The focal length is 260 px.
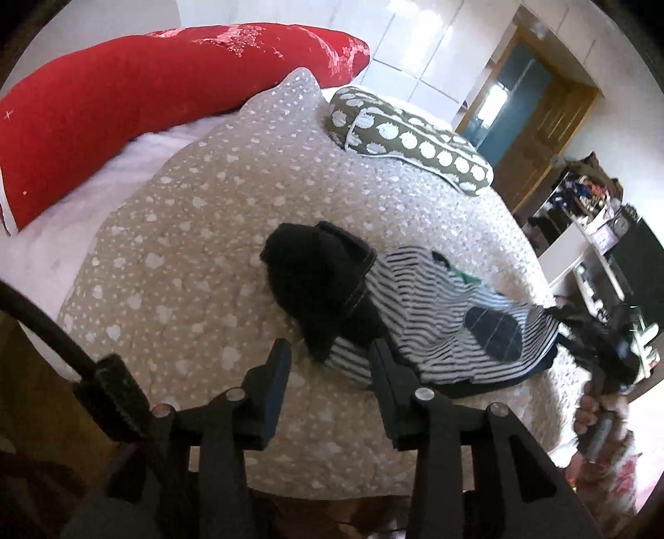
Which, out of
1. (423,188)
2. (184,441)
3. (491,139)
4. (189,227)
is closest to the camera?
(184,441)

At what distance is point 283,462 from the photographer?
141 millimetres

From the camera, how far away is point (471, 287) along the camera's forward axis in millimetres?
284

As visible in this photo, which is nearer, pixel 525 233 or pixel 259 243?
pixel 259 243

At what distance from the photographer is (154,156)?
0.263 m

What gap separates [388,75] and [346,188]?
77.33 inches

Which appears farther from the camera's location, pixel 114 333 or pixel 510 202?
pixel 510 202

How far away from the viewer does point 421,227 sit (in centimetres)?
35.9

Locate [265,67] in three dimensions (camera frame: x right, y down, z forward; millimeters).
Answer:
(-134, -436, 378)

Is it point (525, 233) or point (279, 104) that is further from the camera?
point (525, 233)

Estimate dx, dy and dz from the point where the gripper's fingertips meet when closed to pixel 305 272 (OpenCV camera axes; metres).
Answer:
(-0.018, -0.040, 0.055)

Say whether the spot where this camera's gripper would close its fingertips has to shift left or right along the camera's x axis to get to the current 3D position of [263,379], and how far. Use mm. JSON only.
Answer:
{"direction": "left", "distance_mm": 24}

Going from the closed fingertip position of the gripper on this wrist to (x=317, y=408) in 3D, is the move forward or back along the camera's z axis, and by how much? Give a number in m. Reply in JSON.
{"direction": "forward", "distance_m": 0.038}

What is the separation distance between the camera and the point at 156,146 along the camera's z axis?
276mm

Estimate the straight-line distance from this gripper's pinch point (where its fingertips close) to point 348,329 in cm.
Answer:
4.5

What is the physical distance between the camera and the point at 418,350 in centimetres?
20.2

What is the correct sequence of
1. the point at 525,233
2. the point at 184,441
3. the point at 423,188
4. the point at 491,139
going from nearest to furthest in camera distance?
the point at 184,441 < the point at 423,188 < the point at 525,233 < the point at 491,139

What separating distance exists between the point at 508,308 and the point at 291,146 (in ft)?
1.398

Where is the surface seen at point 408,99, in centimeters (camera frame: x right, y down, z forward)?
(65.3, -149.0, 166.6)

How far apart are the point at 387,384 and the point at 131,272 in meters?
0.200

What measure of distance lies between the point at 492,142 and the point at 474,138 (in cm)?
27.9

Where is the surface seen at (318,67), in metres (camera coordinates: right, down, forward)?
(-0.037, -0.629, 0.567)

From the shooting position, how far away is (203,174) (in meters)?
0.263

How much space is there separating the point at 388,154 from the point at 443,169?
0.442ft

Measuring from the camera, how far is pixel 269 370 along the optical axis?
92 mm

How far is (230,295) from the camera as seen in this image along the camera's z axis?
19.3 centimetres

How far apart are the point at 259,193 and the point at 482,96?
3.060 meters
